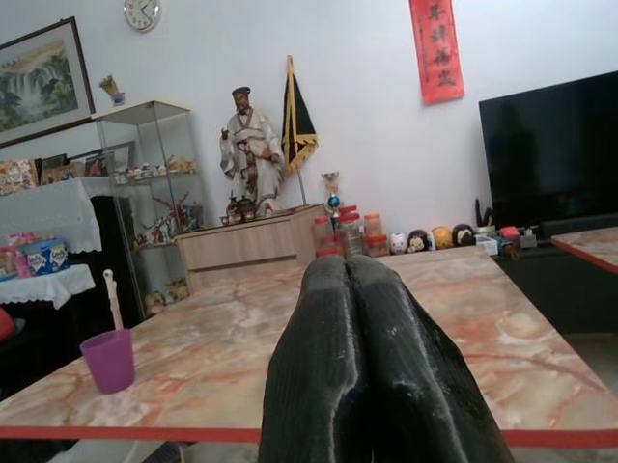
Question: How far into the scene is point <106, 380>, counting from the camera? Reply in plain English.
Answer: Relative to the camera, point <106, 380> sits at a depth of 59.3 centimetres.

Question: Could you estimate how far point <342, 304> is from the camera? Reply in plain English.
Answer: Point <342, 304> appears at a camera distance of 7.2 centimetres.

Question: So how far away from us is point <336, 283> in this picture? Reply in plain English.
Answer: Point <336, 283> appears at a camera distance of 7.9 centimetres.

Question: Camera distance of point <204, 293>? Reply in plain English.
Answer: From the lens, point <204, 293> is about 119.1 centimetres away.

